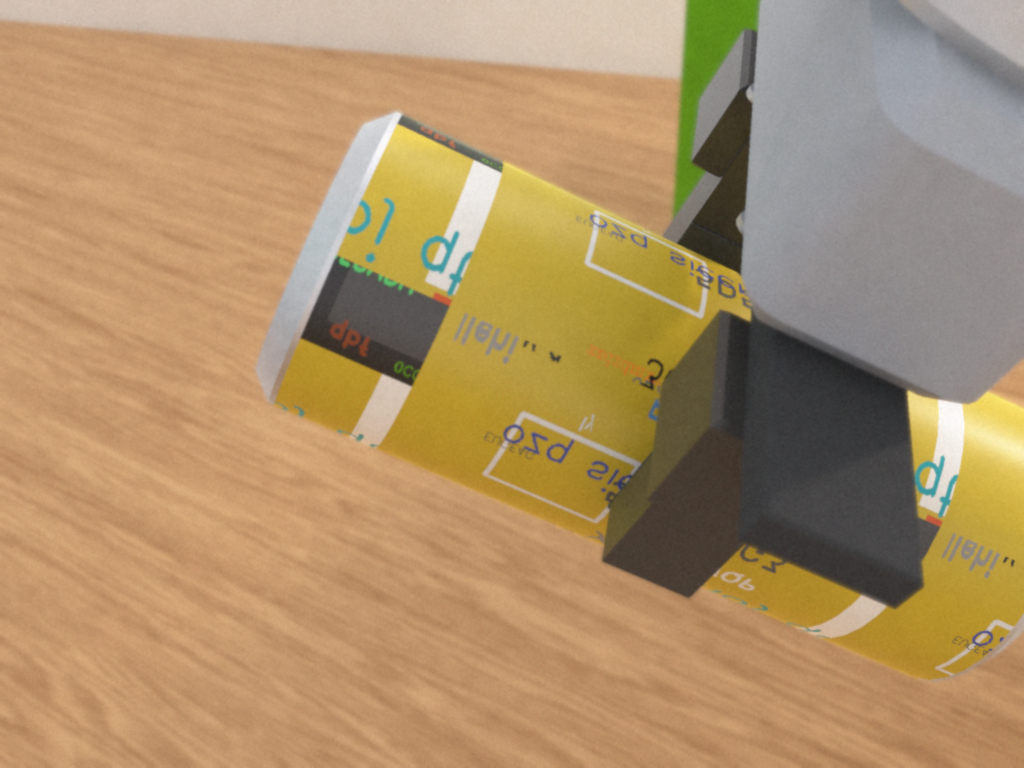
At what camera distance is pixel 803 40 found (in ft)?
0.505

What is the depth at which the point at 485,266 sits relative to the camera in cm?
17.3

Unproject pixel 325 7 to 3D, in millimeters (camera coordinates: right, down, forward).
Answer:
(-528, -1066, 3280)

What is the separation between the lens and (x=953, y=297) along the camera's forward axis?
5.02 inches

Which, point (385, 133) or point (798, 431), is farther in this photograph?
point (385, 133)

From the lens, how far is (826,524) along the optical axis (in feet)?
0.401

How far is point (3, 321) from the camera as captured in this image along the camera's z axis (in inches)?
85.41

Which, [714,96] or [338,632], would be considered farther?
[338,632]

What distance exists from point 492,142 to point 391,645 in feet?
5.187

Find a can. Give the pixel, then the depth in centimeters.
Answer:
(565, 370), 17.5 centimeters

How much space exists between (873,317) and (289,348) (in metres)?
0.086

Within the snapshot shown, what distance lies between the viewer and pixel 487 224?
0.574ft

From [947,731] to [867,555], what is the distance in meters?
1.388

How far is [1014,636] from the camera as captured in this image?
192 millimetres

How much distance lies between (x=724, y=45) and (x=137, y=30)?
2.319 m

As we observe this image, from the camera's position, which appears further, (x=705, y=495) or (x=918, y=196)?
(x=705, y=495)

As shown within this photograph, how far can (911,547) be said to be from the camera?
0.125 metres

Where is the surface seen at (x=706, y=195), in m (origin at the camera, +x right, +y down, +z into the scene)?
(0.035, -0.034, 0.207)
